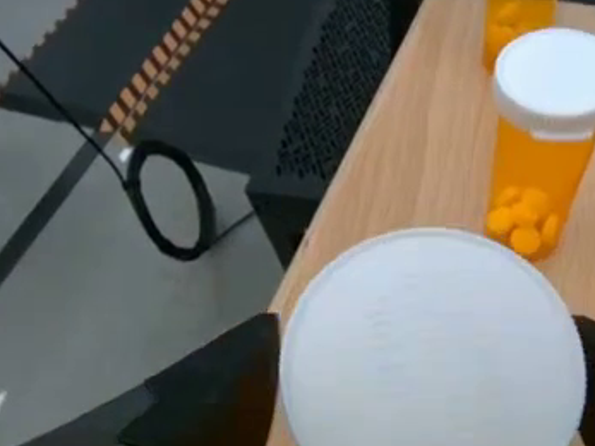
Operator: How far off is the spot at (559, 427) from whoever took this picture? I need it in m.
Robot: Looks like 0.068 meters.
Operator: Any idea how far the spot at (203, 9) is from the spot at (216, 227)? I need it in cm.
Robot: It comes to 88.6 centimeters.
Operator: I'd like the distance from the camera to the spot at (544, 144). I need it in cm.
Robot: About 11.3 centimeters.
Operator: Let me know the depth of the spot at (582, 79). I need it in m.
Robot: 0.106 meters.
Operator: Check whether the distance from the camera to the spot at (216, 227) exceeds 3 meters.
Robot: Nope
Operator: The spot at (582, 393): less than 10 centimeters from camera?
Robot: Yep
